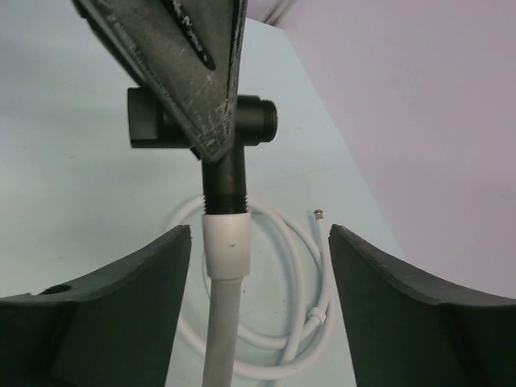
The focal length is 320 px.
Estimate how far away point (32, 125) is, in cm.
34.4
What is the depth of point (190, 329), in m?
0.347
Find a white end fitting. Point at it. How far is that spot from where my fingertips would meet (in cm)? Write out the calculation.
Where the fingertips would meet: pixel (259, 231), depth ≈ 14.9 cm
White end fitting: pixel (226, 233), depth ≈ 13.2 cm
Ahead = object depth − fingertip depth = 13.2 − 14.9 = -1.7 cm
Right of the fingertips ≈ -1.3 cm
Down from the fingertips ≈ -0.1 cm
Straight-line distance = √(ahead² + right² + down²) = √((-1.7)² + (-1.3)² + (-0.1)²) = 2.1 cm
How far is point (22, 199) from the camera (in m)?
0.306
